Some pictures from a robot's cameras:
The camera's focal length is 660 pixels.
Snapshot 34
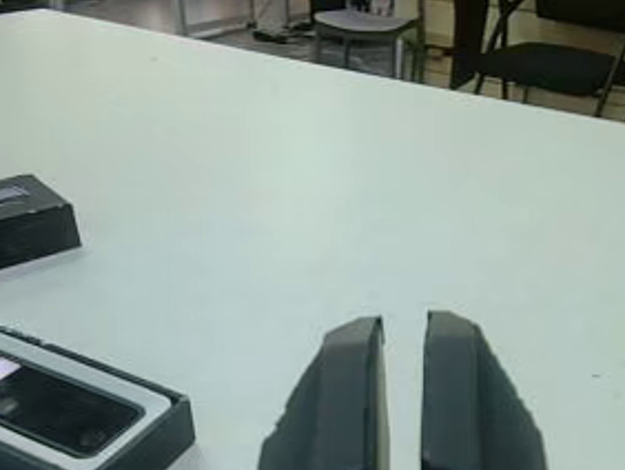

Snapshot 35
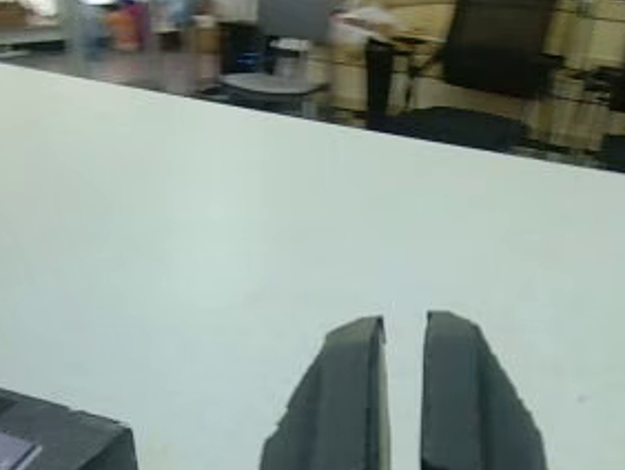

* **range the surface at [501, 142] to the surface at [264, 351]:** 220.0 centimeters
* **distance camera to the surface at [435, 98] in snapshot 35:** 285.2 centimeters
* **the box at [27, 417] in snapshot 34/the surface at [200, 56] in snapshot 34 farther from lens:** the surface at [200, 56] in snapshot 34
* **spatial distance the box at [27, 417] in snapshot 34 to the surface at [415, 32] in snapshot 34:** 282.9 centimeters
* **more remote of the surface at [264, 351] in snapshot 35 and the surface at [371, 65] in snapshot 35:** the surface at [371, 65] in snapshot 35
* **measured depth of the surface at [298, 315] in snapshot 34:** 32.7 centimeters
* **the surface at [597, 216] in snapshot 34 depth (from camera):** 45.1 centimeters
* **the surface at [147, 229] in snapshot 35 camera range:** 42.2 centimeters
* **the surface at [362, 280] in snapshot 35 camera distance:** 36.1 centimeters
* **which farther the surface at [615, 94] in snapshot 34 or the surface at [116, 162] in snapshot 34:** the surface at [615, 94] in snapshot 34
